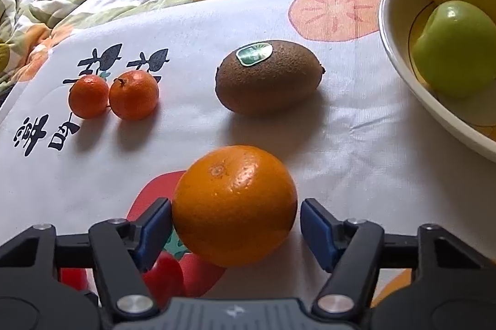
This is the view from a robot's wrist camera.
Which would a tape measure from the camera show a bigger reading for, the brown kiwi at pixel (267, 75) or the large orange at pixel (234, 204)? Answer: The brown kiwi
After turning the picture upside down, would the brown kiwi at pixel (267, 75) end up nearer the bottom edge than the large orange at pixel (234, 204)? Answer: Yes
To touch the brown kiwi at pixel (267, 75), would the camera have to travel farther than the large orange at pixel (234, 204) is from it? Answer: Yes
